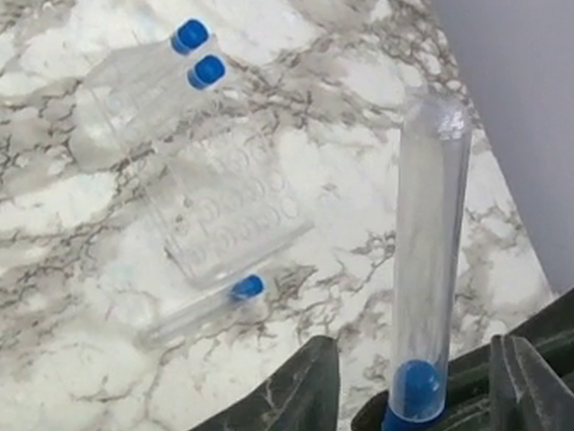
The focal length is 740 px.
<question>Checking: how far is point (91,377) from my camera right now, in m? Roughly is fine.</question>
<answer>0.39 m</answer>
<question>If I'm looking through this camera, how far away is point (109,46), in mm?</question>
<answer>464 mm</answer>
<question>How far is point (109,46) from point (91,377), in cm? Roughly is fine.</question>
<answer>19 cm</answer>
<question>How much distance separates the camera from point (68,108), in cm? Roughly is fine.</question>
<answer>43 cm</answer>
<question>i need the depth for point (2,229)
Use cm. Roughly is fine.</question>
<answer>39 cm</answer>
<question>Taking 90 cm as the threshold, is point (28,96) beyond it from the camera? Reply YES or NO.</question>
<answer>NO</answer>
